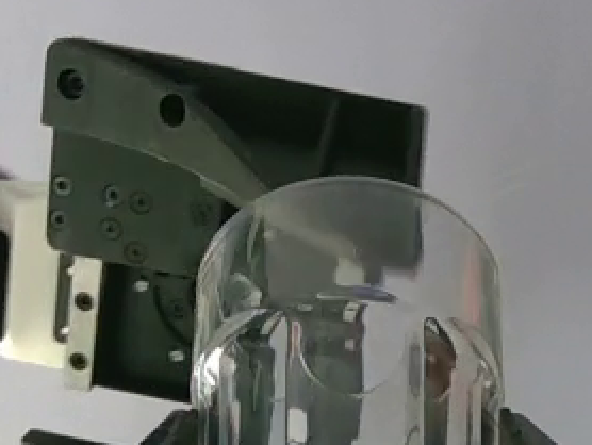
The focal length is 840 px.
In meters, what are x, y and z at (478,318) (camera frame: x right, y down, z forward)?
(0.030, 0.016, 0.136)

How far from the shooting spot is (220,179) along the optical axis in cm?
20.5

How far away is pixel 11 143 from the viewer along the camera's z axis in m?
0.752

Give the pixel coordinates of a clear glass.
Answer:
(350, 350)

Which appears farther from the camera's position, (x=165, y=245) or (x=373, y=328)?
(x=165, y=245)

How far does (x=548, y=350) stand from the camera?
0.813 meters

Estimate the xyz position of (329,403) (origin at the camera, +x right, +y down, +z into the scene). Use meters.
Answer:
(0.005, 0.026, 0.119)

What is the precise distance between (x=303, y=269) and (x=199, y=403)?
28mm

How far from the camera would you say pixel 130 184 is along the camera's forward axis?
23.6 cm

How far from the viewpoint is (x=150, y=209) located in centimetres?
23.7

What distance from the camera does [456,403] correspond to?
12.3 centimetres

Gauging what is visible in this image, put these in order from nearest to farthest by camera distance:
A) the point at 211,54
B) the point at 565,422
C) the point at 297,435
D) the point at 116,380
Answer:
the point at 297,435
the point at 116,380
the point at 211,54
the point at 565,422

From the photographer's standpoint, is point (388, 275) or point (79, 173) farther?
point (79, 173)

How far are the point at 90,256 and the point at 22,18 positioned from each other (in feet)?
1.830

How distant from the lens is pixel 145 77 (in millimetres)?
213

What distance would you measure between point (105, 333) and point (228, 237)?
11.9 cm

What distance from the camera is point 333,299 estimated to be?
0.129m

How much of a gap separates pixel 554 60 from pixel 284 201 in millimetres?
701
